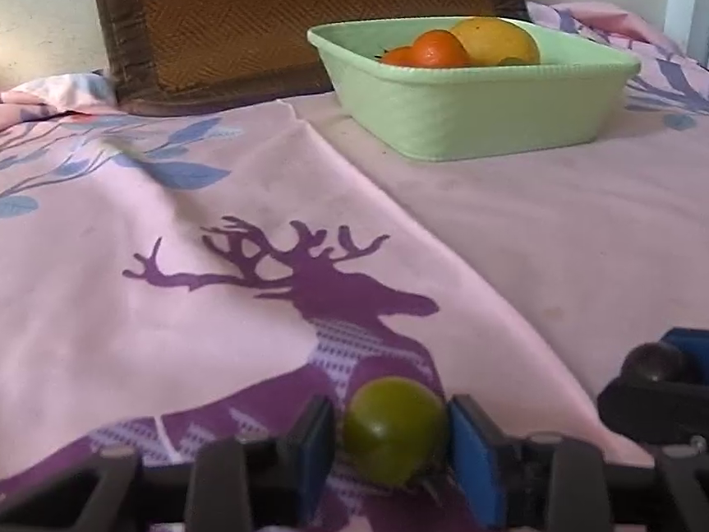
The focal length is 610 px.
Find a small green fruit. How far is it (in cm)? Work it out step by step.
Pixel: (394, 431)
Edge pixels: (391, 489), (396, 377)
Apparent span = sqrt((396 - 391)**2 + (489 - 377)**2) = 112 px
Physical span ~ 2.8 cm
Depth = focal length * physical span / apparent span = 610 * 2.8 / 112 = 15.2 cm
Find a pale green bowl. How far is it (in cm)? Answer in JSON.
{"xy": [467, 114], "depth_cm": 30.2}
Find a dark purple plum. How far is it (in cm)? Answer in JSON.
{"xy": [655, 364], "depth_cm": 16.6}
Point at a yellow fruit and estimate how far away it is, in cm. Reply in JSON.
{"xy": [504, 39], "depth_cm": 34.6}
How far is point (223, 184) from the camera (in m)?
0.292
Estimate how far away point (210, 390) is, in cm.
17.5
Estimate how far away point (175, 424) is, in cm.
16.3
